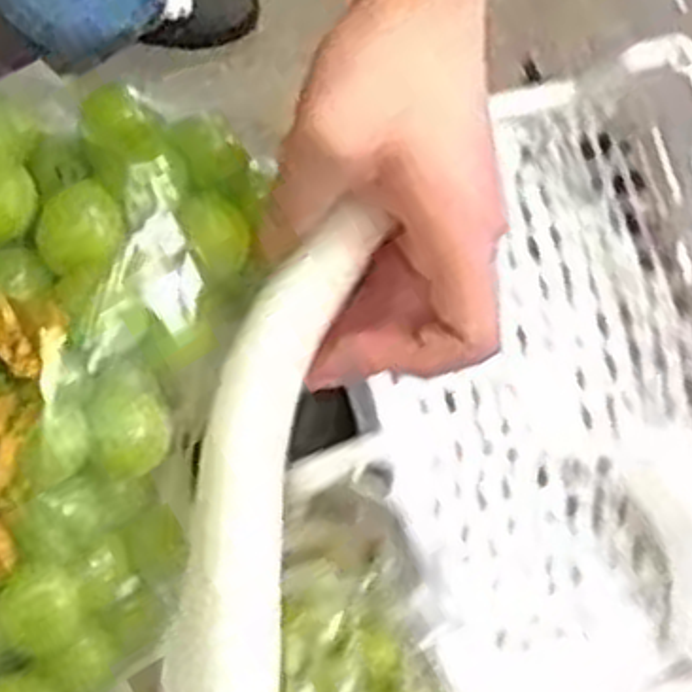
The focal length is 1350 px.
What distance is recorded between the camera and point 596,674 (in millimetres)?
1236

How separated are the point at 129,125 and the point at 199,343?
8.1 cm

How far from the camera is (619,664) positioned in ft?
4.061

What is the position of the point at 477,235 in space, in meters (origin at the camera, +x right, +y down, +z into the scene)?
(0.044, -0.038, 0.458)

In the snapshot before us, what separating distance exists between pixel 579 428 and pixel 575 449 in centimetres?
2.0

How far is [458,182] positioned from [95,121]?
12.9 centimetres

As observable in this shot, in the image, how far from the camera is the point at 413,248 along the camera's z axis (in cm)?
45.3

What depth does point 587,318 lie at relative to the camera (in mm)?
1336

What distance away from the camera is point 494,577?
1266 mm

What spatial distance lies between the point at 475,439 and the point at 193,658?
0.870m

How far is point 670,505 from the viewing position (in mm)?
1285

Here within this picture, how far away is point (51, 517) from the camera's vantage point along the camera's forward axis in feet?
1.413

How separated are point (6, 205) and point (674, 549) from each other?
0.946 m

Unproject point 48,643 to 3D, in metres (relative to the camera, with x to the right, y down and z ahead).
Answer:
(-0.096, 0.095, 0.442)

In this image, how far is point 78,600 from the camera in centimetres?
44.4

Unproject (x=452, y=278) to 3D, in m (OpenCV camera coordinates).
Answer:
(0.035, -0.023, 0.453)

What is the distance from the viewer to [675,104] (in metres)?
1.307
